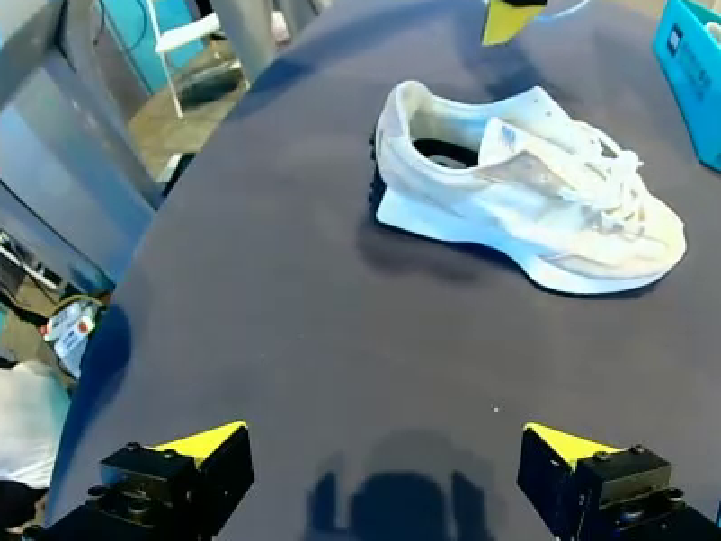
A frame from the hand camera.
Find the distance between the spot at (101, 374) and the camera. Answer in cm. Digits only. 31.5
Between the spot at (288, 500) and the spot at (198, 234), how much farther out is the latter? Answer in cm. Digits only. 13.3
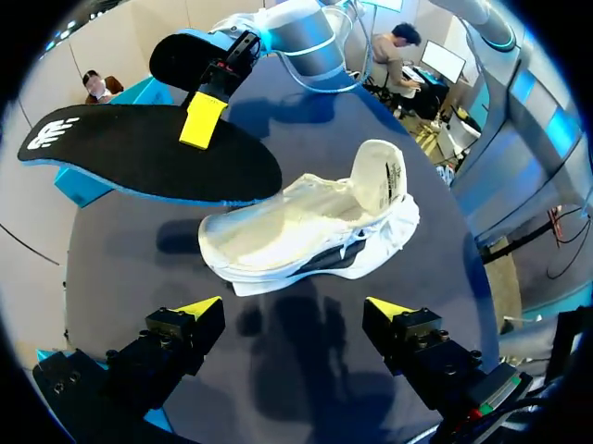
Find the distance between the spot at (331, 242) and the camera. Answer in cm. Digits only. 17.0
Between the spot at (383, 184) and the spot at (161, 95), how much farther out is the latter? Answer in cm. Digits only. 23.7
